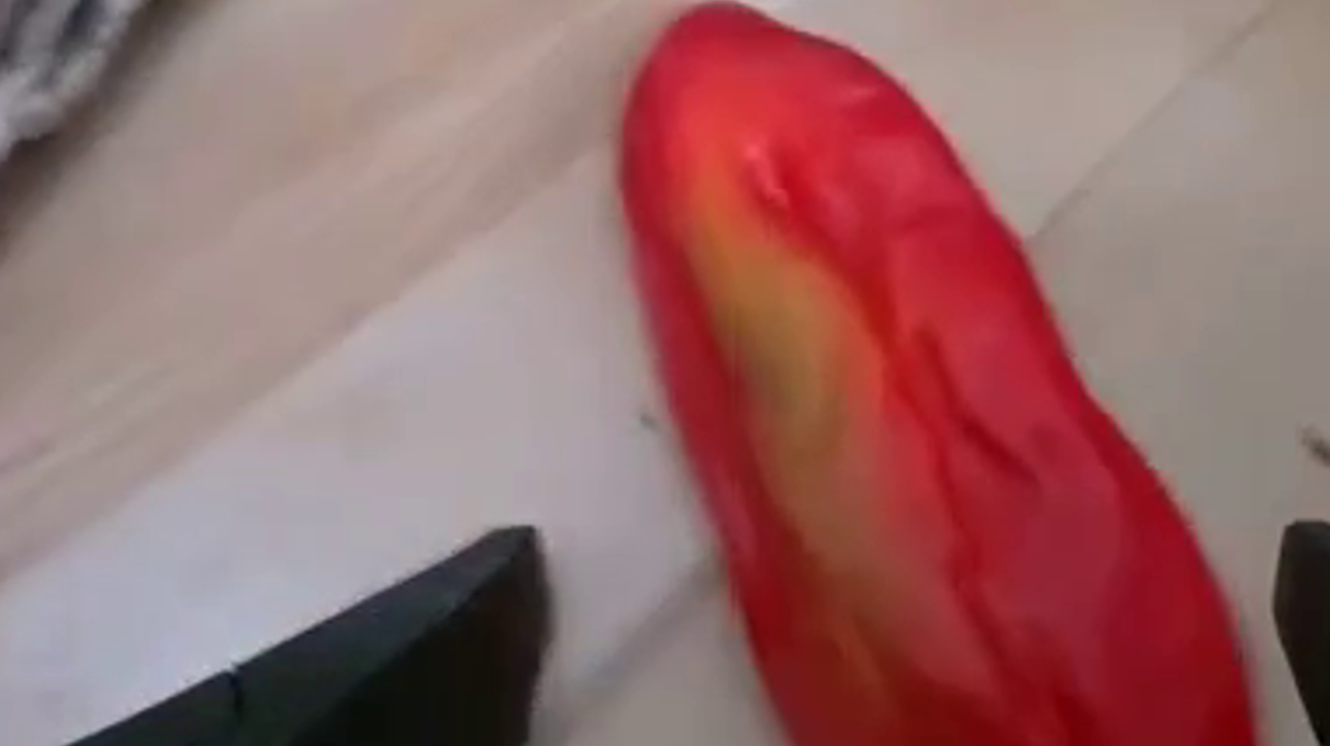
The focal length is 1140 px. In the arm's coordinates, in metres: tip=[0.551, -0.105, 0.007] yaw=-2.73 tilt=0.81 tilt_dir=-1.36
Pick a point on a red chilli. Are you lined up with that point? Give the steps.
Red chilli: pixel (894, 548)
Where the gripper would land if lowered straight down: (907, 579)
Offset right in the image ~ -0.007 m
Offset up in the image ~ -0.004 m
Image right, in the arm's axes = (cos(yaw), sin(yaw)) = (cos(-2.73), sin(-2.73)) = (-0.916, -0.400)
Image up, in the arm's axes = (-sin(yaw), cos(yaw)) = (0.400, -0.916)
Move = offset right * image right + offset up * image up = -0.007 * (-0.916, -0.400) + (-0.004) * (0.400, -0.916) = (0.005, 0.006) m
Goal = tip + move = (0.551, -0.105) + (0.005, 0.006) = (0.556, -0.099) m
Distance to move = sqrt(0.005**2 + 0.006**2) = 0.008 m
Lined up (within 0.02 m)? 0.008 < 0.02, so yes
